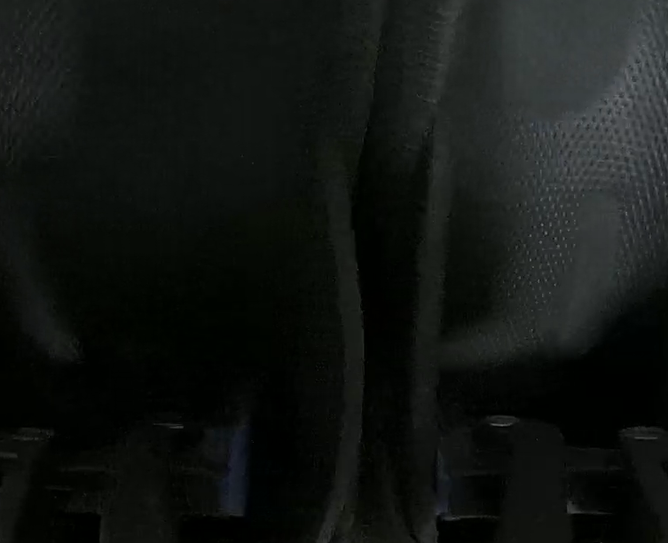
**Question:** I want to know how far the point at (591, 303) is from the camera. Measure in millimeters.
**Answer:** 141 millimeters

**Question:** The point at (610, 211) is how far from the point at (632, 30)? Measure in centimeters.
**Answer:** 4 centimeters

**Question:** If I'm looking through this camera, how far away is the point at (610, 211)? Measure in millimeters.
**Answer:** 135 millimeters

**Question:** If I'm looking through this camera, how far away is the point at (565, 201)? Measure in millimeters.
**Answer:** 135 millimeters

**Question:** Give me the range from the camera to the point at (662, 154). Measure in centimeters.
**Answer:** 13 centimeters

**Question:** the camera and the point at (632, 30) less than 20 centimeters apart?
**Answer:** yes

